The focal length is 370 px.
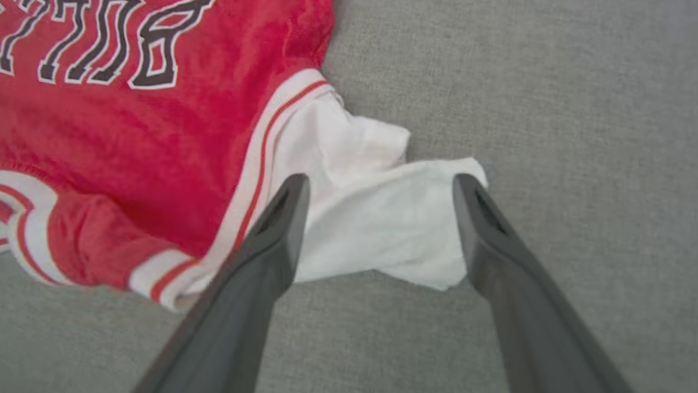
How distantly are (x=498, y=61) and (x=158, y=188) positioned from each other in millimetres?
186

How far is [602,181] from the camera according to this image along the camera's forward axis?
0.166 metres

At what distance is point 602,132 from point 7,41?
0.337m

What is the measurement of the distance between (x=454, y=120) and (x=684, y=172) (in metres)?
0.116

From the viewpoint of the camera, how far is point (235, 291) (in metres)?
0.075

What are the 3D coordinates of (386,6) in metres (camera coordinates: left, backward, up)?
(-0.021, -0.195, 0.106)

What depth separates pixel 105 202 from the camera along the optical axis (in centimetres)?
18.2

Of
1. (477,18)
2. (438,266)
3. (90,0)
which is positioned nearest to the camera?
(438,266)

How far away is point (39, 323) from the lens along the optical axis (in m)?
0.192

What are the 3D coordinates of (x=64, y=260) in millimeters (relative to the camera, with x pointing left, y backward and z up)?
(130, -177, -29)

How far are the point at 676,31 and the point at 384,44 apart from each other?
16.4cm

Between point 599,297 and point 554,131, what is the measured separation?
8.0 centimetres

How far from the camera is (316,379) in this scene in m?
0.171

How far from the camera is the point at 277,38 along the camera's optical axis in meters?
0.193

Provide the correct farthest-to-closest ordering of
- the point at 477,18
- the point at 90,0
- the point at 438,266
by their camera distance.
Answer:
the point at 90,0, the point at 477,18, the point at 438,266

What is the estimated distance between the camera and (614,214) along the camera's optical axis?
0.163 meters

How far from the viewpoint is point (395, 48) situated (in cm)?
18.9

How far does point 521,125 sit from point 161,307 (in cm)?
19.6

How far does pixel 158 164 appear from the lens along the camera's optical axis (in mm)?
189

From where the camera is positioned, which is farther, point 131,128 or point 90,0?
point 90,0

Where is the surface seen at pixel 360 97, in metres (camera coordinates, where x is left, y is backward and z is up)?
(-0.006, -0.185, 0.051)

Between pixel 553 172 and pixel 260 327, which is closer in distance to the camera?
pixel 260 327

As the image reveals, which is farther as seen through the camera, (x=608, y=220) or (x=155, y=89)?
(x=155, y=89)
